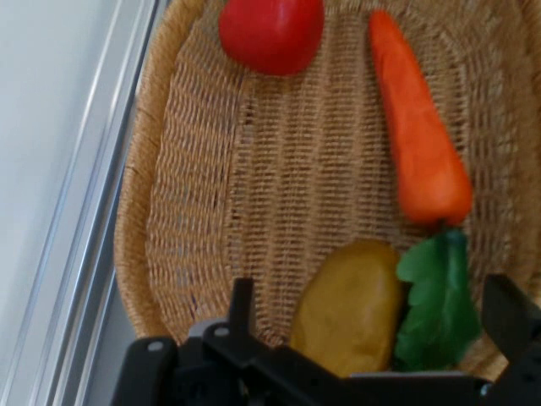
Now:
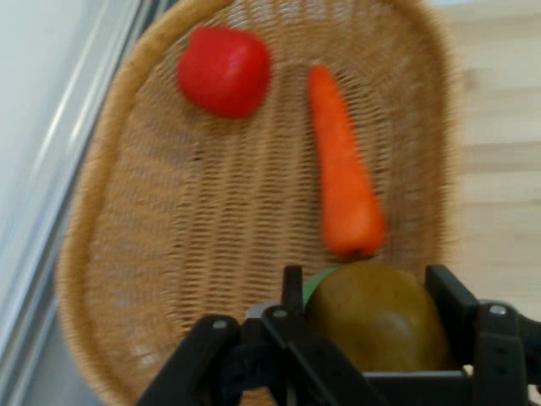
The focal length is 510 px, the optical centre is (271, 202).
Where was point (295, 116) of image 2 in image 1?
[353, 66]
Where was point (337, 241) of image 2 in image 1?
[418, 205]
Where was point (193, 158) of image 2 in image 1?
[244, 121]
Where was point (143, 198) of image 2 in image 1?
[194, 169]
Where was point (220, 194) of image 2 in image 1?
[276, 159]
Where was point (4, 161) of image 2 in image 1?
[43, 138]
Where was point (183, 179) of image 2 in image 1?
[235, 145]
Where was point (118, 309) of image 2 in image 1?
[180, 290]
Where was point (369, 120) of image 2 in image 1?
[440, 65]
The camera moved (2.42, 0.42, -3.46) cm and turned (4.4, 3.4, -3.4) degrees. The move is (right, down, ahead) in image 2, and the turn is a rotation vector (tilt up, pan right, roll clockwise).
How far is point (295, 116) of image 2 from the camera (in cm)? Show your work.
In image 1: (353, 66)
Lens distortion: small
Corrected for the turn = (353, 66) rotated by (-4.4, -3.4, 3.4) degrees = (328, 112)
Parallax in x = 328 - 295 = 33 px
Pixels from centre = 328 - 271 = 57 px
Depth = (focal length * move right - pixels from centre * move ahead) / parallax = (510 * 2.42 - 57 * (-3.46)) / 33 = (1234.2 - (-197.22)) / 33 = 1431.42 / 33 = 43.4 cm
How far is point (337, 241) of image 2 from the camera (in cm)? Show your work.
In image 1: (418, 205)
Lens distortion: small
Corrected for the turn = (418, 205) rotated by (-4.4, -3.4, 3.4) degrees = (385, 252)
Parallax in x = 385 - 337 = 48 px
Pixels from centre = 385 - 271 = 114 px
Depth = (focal length * move right - pixels from centre * move ahead) / parallax = (510 * 2.42 - 114 * (-3.46)) / 48 = (1234.2 - (-394.44)) / 48 = 1628.64 / 48 = 33.9 cm
